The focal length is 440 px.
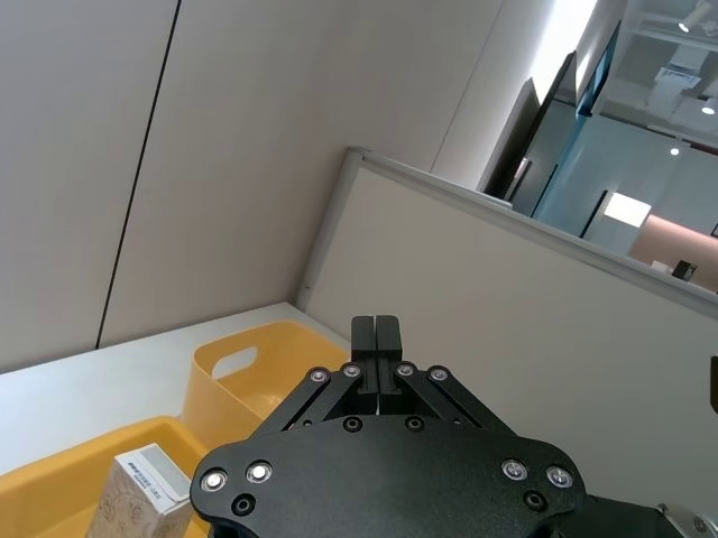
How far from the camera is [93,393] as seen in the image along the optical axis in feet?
1.69

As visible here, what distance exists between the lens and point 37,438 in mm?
427

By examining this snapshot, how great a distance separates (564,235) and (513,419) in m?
0.33

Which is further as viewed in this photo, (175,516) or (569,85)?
(569,85)

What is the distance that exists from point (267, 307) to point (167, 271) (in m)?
0.31

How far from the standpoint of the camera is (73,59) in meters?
0.41

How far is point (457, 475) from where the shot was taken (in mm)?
109

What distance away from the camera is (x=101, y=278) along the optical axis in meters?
0.55

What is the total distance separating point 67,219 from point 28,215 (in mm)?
41

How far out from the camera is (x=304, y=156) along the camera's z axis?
0.77 m

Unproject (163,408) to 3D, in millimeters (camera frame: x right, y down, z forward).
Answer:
(-242, 172, 546)

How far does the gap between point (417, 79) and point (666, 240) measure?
327.1cm

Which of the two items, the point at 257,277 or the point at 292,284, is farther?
the point at 292,284

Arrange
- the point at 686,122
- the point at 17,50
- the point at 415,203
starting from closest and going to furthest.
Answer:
the point at 17,50 → the point at 415,203 → the point at 686,122

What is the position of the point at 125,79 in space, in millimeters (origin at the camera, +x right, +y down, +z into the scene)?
(-240, -197, 451)

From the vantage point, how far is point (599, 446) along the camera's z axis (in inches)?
27.24

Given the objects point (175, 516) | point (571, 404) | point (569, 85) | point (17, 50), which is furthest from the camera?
point (569, 85)

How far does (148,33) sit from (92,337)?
38.5 centimetres

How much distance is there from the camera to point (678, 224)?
3.31 metres

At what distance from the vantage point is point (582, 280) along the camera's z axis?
0.69 m

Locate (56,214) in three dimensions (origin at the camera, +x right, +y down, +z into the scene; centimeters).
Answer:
(-31.5, -5.8, 45.8)

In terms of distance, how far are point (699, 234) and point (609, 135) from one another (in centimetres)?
99.6

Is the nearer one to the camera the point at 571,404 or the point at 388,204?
the point at 571,404
